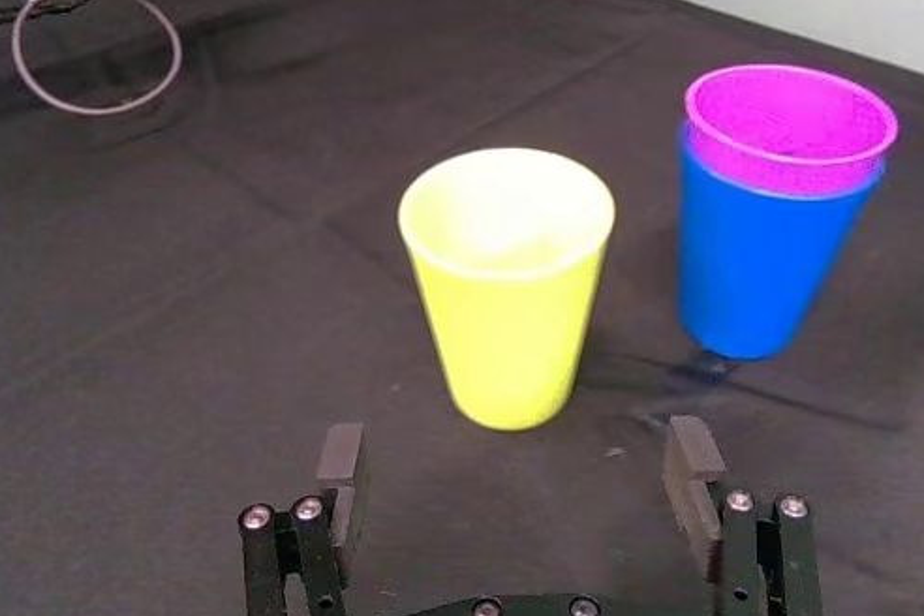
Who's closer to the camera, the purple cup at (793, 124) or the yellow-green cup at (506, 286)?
The yellow-green cup is in front.

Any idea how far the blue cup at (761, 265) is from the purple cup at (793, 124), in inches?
That's roughly 2.4 in.

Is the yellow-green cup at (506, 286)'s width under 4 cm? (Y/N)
N

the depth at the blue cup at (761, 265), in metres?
Close to 0.242 m.

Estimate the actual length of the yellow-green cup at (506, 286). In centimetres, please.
9.5 cm.

